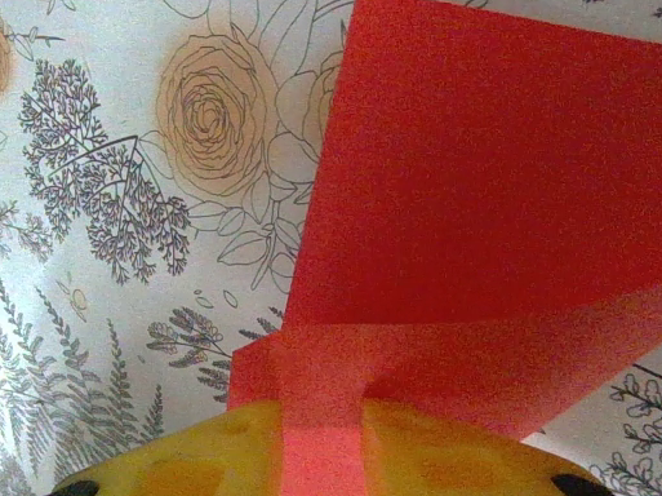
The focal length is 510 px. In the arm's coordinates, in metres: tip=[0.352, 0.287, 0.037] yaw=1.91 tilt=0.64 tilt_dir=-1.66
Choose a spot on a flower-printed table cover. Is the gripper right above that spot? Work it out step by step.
Flower-printed table cover: at (119, 85)
Going straight down, the gripper lands at: (323, 422)
Offset right in the image ≈ -0.078 m
Offset up in the image ≈ 0.067 m
Image right, in the arm's axes = (cos(yaw), sin(yaw)) = (cos(1.91), sin(1.91)) = (-0.333, 0.943)
Image up, in the arm's axes = (-sin(yaw), cos(yaw)) = (-0.943, -0.333)
Move = offset right × image right + offset up × image up = -0.078 × (-0.333, 0.943) + 0.067 × (-0.943, -0.333) = (-0.037, -0.096) m
New position = tip + move = (0.352, 0.287) + (-0.037, -0.096) = (0.315, 0.191) m
Length of the move = √((-0.037)² + (-0.096)²) = 0.103 m
Lined up (within 0.02 m)? 0.103 ≥ 0.02, so no
